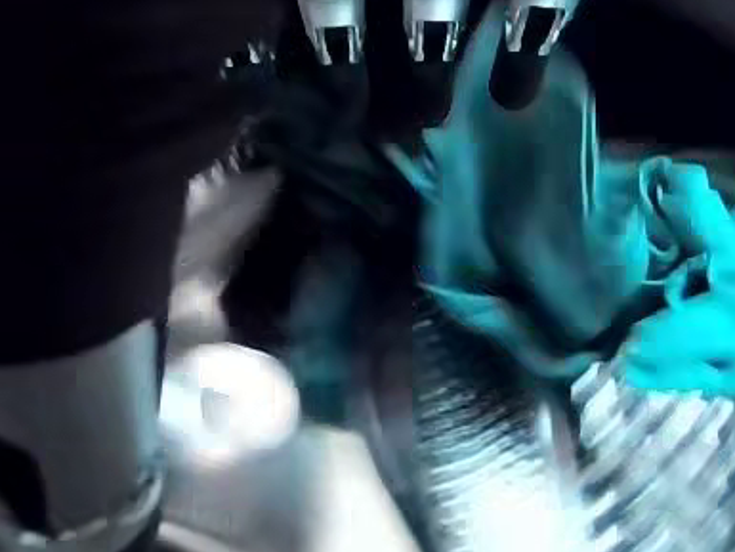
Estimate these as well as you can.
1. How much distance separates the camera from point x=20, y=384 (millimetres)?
65
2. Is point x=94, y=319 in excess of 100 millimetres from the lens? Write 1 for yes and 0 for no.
0
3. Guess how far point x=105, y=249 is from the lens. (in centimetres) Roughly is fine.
6
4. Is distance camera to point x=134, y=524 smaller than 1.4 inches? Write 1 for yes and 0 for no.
0
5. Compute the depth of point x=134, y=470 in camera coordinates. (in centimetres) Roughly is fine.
8
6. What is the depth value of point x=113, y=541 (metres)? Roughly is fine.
0.08
